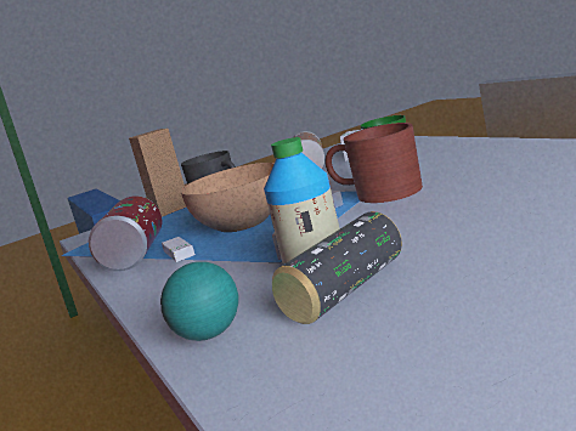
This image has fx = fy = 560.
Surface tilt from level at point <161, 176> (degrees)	90
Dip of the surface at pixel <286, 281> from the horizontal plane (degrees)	90
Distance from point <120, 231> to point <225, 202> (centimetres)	14
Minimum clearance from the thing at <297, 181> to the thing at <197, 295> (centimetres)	7
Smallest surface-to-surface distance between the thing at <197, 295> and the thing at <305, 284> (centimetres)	3
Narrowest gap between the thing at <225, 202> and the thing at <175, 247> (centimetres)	3
